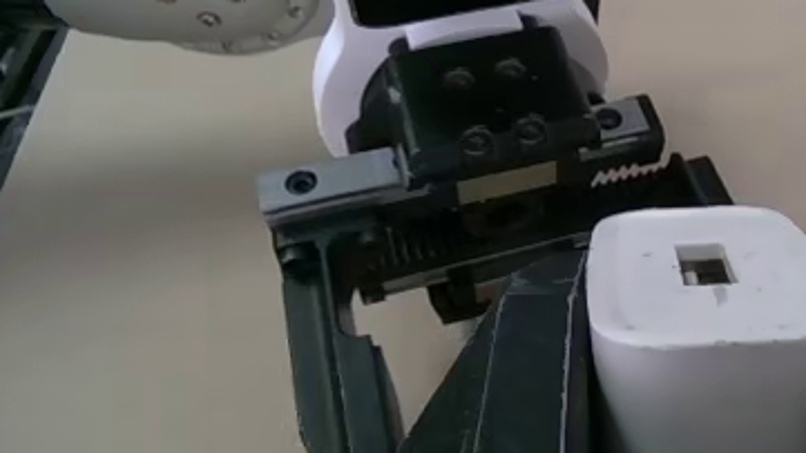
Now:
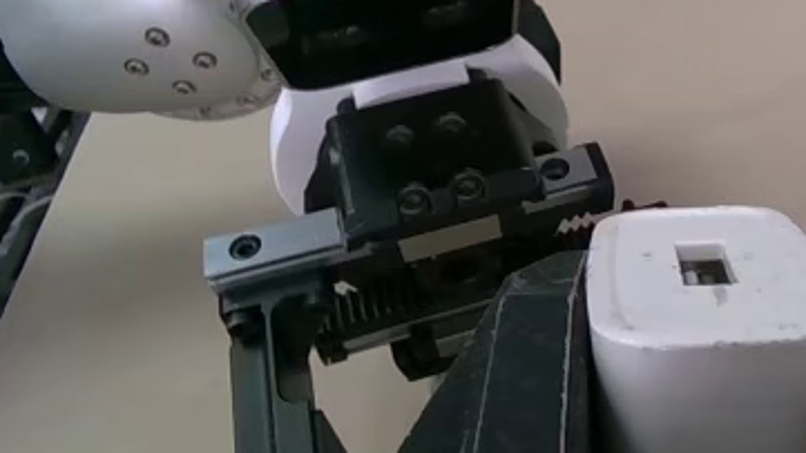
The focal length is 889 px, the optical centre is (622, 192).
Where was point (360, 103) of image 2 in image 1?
[414, 44]
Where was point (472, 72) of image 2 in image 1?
[525, 19]
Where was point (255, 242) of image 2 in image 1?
[310, 178]
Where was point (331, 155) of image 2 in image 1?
[390, 93]
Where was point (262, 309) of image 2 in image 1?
[317, 244]
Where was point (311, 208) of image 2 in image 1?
[359, 147]
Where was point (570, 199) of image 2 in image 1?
[622, 149]
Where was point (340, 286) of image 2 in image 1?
[387, 227]
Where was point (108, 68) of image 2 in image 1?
out of view
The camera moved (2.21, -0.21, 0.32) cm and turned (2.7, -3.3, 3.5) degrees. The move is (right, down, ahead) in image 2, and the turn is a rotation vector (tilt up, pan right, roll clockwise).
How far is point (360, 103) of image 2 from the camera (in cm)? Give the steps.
Same point in image 1: (414, 44)
Lens distortion: small
Without the rotation = (414, 44) rotated by (-2.7, 3.3, -3.5) degrees = (461, 99)
Disparity in x = 461 - 360 = 101 px
Pixels from centre = 461 - 622 = -161 px
Depth = (focal length * move right - pixels from centre * move ahead) / disparity = (889 * 2.21 - (-161) * 0.32) / 101 = (1964.69 - (-51.52)) / 101 = 2016.21 / 101 = 20.0 cm
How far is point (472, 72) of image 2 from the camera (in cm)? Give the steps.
Same point in image 1: (525, 19)
Lens distortion: small
Without the rotation = (525, 19) rotated by (-2.7, 3.3, -3.5) degrees = (568, 67)
Disparity in x = 568 - 472 = 96 px
Pixels from centre = 568 - 622 = -54 px
Depth = (focal length * move right - pixels from centre * move ahead) / disparity = (889 * 2.21 - (-54) * 0.32) / 96 = (1964.69 - (-17.28)) / 96 = 1981.97 / 96 = 20.6 cm
